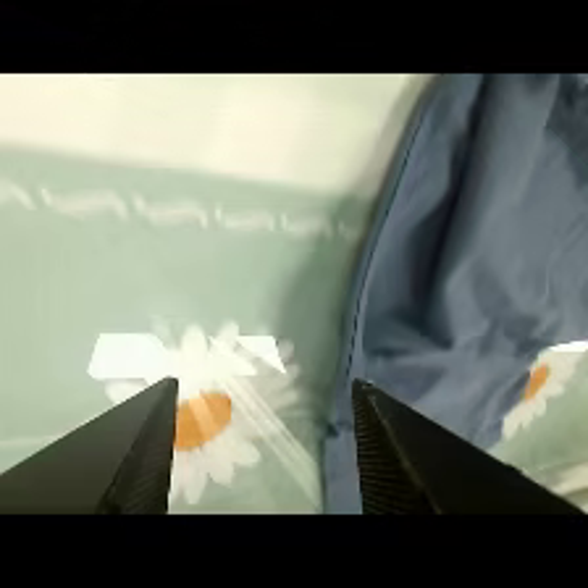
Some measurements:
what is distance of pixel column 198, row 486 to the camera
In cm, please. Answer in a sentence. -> The range from the camera to pixel column 198, row 486 is 35.1 centimetres.
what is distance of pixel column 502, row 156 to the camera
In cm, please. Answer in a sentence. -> The range from the camera to pixel column 502, row 156 is 34.0 centimetres.
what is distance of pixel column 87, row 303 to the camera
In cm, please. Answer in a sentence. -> The range from the camera to pixel column 87, row 303 is 25.6 centimetres.
